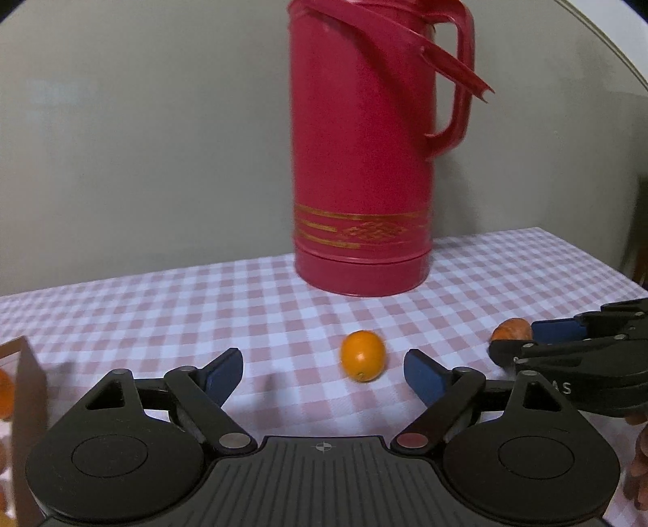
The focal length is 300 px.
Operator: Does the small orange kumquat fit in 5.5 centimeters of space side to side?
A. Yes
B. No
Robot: A.
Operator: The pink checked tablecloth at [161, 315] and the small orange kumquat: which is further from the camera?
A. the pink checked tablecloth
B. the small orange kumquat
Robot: A.
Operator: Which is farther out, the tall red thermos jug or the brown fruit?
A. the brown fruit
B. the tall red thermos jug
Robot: B.
